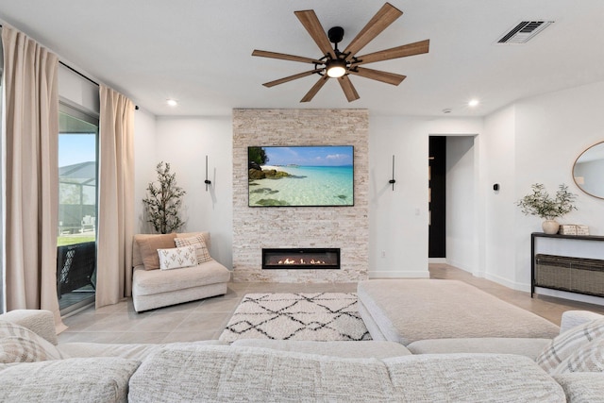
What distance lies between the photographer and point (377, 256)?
468 centimetres

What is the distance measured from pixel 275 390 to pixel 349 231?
3894mm

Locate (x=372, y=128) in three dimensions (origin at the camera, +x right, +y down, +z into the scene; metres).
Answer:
(1.19, -1.23, 4.71)

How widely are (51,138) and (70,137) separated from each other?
59 centimetres

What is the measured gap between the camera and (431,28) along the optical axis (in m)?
2.31

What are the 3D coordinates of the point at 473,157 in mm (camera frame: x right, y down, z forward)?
(2991, -774, 4852)

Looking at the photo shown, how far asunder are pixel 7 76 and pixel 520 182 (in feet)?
19.0

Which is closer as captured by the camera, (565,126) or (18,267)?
(18,267)

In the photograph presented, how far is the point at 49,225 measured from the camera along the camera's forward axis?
8.19 feet

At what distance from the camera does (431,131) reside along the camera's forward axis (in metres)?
4.70

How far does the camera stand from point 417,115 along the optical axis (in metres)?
4.66

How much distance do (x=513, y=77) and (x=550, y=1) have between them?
4.72ft

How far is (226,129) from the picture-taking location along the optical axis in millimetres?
4656

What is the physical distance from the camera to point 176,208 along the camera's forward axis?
4590 mm

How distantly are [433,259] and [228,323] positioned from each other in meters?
4.64

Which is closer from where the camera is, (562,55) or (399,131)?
(562,55)

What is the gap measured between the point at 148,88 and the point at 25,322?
3050mm

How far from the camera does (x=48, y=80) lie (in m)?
2.57

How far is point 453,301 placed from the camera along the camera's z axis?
6.60ft

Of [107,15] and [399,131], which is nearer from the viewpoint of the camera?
[107,15]

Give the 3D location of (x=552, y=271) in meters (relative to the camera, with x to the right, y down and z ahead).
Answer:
(3.12, 0.87, 3.46)

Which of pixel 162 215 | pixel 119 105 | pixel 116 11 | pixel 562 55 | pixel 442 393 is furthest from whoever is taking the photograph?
pixel 162 215

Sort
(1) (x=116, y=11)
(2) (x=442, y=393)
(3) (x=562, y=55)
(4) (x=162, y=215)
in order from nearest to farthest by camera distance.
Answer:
(2) (x=442, y=393) < (1) (x=116, y=11) < (3) (x=562, y=55) < (4) (x=162, y=215)
